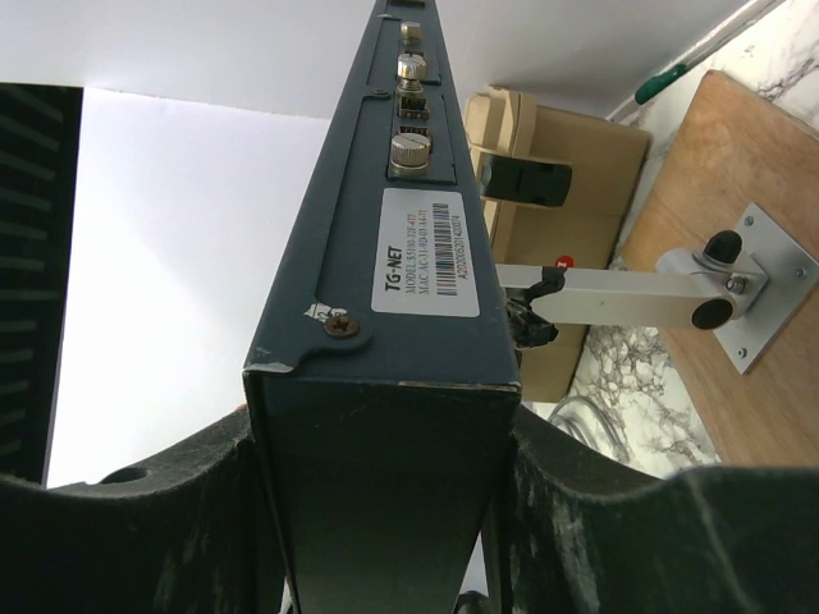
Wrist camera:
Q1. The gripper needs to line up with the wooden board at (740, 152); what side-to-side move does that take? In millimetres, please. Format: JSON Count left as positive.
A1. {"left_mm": -286}

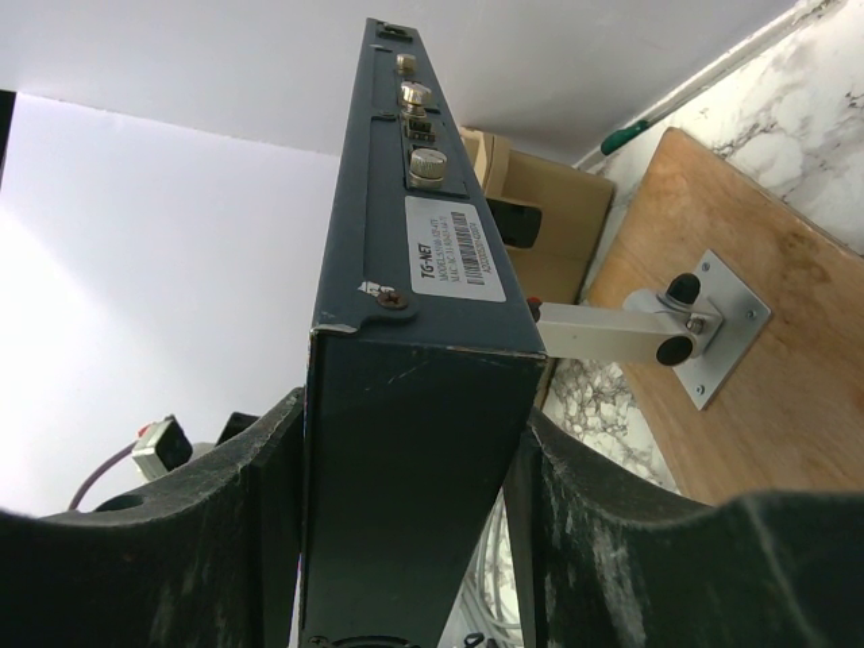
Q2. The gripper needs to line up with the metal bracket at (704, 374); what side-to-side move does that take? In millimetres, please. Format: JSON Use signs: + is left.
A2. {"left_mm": -227}

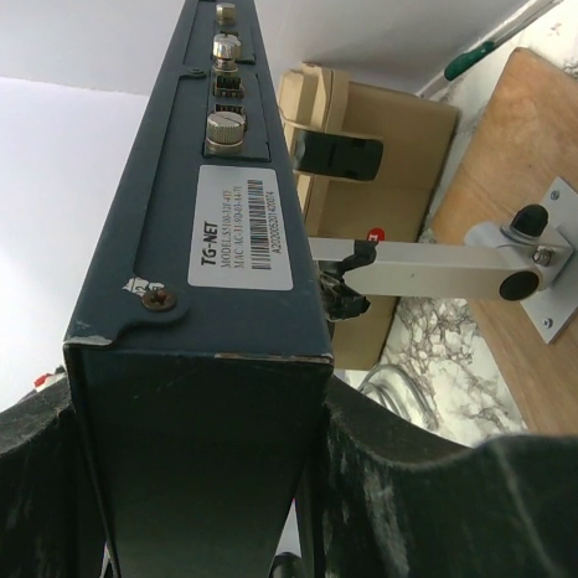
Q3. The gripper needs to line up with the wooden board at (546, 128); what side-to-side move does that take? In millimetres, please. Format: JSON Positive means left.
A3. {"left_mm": -286}

